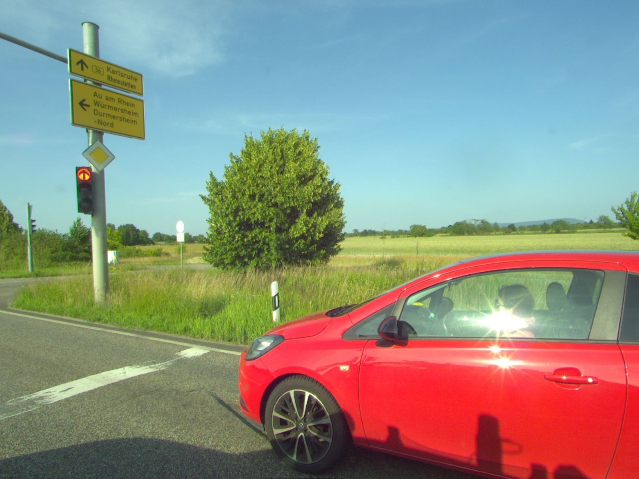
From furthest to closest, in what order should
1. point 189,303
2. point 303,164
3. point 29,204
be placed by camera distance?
point 29,204
point 303,164
point 189,303

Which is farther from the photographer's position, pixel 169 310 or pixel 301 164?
pixel 301 164

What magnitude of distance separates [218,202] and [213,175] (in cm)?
141

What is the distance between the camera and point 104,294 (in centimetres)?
945

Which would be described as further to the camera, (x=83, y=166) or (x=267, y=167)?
(x=267, y=167)

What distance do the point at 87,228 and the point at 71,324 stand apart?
25.6 m

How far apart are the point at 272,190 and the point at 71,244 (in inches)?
816

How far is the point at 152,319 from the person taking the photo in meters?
7.82

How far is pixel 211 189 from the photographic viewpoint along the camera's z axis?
18.1m

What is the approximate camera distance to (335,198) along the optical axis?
19177 millimetres

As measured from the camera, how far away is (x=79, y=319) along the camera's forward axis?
8.42 metres

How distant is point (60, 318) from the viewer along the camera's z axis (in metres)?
8.53

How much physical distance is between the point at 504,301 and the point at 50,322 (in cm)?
902

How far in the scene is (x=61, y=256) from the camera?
27.5 meters

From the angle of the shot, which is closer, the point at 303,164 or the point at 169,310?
the point at 169,310

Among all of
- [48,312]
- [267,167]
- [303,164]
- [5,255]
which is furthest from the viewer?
[5,255]

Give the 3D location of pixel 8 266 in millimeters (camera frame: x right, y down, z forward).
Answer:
(-20162, 1666, 24534)

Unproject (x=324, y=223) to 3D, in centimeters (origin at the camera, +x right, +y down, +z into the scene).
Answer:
(23, -68, 1766)

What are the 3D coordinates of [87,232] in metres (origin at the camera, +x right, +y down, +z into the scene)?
(-18.41, -0.55, 30.30)

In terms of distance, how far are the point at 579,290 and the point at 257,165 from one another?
51.8 feet

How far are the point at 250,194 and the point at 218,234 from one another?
2.29m

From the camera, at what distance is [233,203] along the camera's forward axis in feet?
57.0

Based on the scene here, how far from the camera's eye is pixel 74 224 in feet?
96.6
